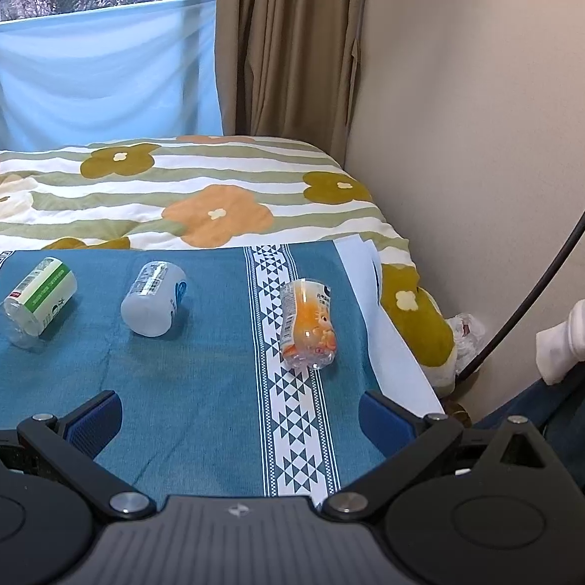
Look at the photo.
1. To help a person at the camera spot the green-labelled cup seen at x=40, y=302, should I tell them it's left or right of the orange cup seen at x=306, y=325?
left
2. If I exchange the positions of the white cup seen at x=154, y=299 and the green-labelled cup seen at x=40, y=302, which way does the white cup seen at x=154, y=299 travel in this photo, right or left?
left
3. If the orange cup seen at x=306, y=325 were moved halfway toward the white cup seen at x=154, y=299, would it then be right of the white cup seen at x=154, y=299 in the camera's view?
yes
